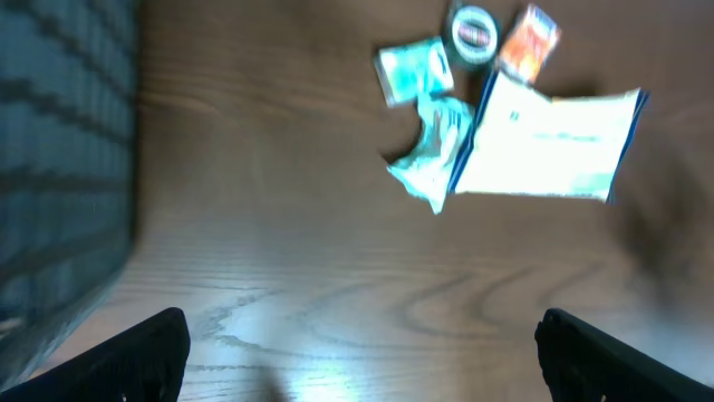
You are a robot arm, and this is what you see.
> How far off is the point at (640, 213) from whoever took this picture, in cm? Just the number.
49.3
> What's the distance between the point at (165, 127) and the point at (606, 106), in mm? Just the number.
471
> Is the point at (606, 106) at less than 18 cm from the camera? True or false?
False.
